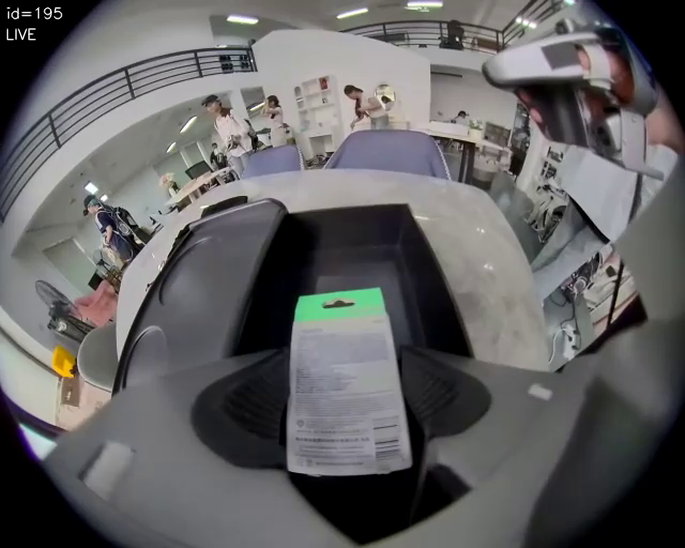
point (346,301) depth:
0.106 m
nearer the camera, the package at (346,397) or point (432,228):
the package at (346,397)
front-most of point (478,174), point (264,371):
point (264,371)
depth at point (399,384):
0.079 m
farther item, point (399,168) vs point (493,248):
point (399,168)
